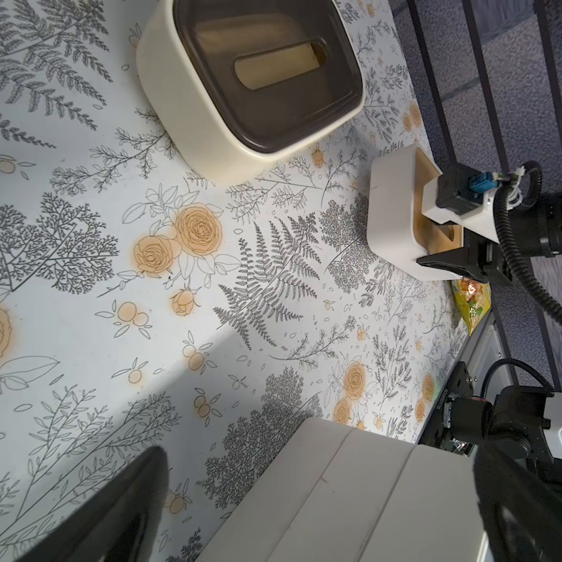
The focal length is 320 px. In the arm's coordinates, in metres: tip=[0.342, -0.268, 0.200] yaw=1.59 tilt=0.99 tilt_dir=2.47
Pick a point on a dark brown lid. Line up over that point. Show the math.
Dark brown lid: at (279, 38)
Spot straight below the gripper: (140, 402)
Offset right in the image: about 0.050 m
Offset up in the image: about 0.262 m
Image right, in the arm's axes = (cos(yaw), sin(yaw)) = (cos(1.59), sin(1.59)) = (-0.019, 1.000)
Image up, in the arm's axes = (-sin(yaw), cos(yaw)) = (-1.000, -0.019)
Move = offset right * image right + offset up * image up = 0.050 * (-0.019, 1.000) + 0.262 * (-1.000, -0.019) = (-0.263, 0.045) m
Goal = tip + move = (0.342, -0.268) + (-0.263, 0.045) = (0.079, -0.223) m
Length of the move = sqrt((-0.263)^2 + 0.045^2) = 0.267 m
Lined up already (within 0.02 m)? 0.267 >= 0.02, so no
